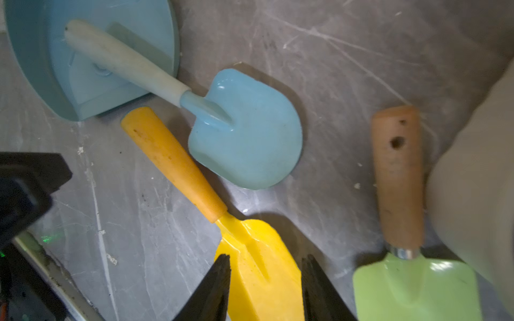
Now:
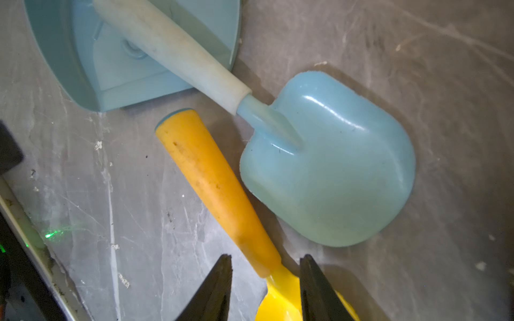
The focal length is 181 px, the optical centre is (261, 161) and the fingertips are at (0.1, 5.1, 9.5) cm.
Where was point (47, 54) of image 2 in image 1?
[31, 80]
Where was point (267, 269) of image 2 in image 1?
[216, 216]
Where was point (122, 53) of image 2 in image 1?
[92, 73]
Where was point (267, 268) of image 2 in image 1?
[215, 215]
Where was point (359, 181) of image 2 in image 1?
[271, 141]
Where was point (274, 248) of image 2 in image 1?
[220, 201]
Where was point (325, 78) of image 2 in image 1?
[236, 73]
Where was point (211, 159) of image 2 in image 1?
[164, 138]
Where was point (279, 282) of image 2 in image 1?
[227, 225]
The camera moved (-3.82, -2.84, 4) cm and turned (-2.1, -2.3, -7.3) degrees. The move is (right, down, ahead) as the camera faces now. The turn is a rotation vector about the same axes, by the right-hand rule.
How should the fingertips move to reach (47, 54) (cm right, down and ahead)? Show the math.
Same point in image 1: (31, 80)
Lens distortion: small
Corrected for the turn = (31, 80) rotated by (2.1, 2.3, 7.3) degrees = (57, 48)
Parallax in x = 57 - 47 = 10 px
Pixels from centre = 57 - 261 = -204 px
Depth = (focal length · move right - pixels from centre · move ahead) / parallax = (181 · (-3.82) - (-204) · 4) / 10 = (-691.42 - (-816)) / 10 = 124.58 / 10 = 12.5 cm
Right of the camera ≈ -14.8 cm
Down from the camera ≈ -6.9 cm
Offset = (right, down, depth) - fingertips = (-14.8, -6.9, 12.5) - (0.1, 5.1, 9.5) = (-14.9, -12.0, 3.0) cm
Between the fingers? no
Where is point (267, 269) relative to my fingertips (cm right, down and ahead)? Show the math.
Same point in image 1: (216, 216)
Lens distortion: small
Corrected for the turn = (216, 216) rotated by (2.1, 2.3, 7.3) degrees = (218, 203)
Parallax in y = 203 - 269 = -66 px
Pixels from centre = 203 - 161 = 42 px
Depth = (focal length · move down - pixels from centre · move ahead) / parallax = (181 · (-2.84) - 42 · 4) / (-66) = (-514.04 - 168) / (-66) = -682.04 / (-66) = 10.3 cm
Right of the camera ≈ 0.3 cm
Down from the camera ≈ 5.7 cm
Offset = (right, down, depth) - fingertips = (0.3, 5.7, 10.3) - (0.1, 5.1, 9.5) = (0.2, 0.6, 0.8) cm
Between the fingers? yes
